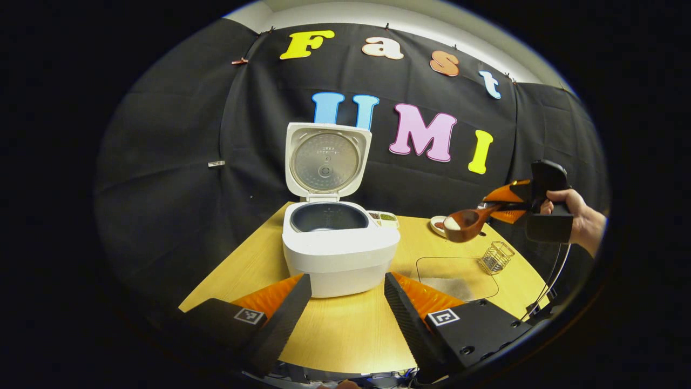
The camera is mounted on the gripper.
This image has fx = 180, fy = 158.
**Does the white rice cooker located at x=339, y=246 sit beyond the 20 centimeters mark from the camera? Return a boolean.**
true

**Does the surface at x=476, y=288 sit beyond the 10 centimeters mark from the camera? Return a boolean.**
true

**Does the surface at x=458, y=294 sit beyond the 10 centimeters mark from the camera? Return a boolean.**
true

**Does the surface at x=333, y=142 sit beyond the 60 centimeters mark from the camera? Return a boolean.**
false

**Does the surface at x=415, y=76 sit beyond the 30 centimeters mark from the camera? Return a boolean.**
true

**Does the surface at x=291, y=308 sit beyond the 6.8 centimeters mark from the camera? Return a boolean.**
true

